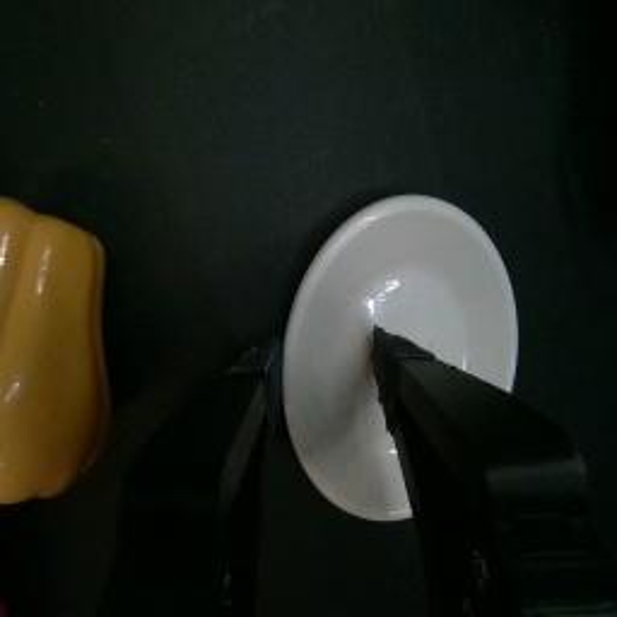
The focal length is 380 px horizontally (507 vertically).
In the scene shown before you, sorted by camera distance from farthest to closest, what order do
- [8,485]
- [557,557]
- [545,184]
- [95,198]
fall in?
[545,184] > [95,198] > [8,485] > [557,557]

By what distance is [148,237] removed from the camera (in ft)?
0.422

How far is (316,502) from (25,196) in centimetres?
13.2

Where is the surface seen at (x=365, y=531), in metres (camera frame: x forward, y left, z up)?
(0.162, -0.023, -0.072)

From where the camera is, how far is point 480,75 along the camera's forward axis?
15.0 cm

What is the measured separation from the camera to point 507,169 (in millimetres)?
158

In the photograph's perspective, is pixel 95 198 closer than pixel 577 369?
Yes

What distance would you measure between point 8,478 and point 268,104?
11.2 centimetres

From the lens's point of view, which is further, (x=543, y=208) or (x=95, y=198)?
(x=543, y=208)

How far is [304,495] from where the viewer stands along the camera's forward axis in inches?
6.03

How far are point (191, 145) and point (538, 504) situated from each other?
123 mm

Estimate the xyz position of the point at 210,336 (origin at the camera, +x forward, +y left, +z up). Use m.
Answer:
(0.137, 0.036, -0.008)

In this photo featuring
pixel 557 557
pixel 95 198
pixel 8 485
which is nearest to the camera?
pixel 557 557

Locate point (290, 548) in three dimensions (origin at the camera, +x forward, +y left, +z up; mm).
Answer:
(154, 8, -74)

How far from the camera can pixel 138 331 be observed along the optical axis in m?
0.131

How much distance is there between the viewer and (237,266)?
0.448 ft

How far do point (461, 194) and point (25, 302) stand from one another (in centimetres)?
15.1

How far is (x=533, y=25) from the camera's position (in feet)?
0.502

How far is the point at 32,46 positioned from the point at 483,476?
150 mm

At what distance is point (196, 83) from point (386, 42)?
70 mm

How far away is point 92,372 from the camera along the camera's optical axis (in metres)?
0.106

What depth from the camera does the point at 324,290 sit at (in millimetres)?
138
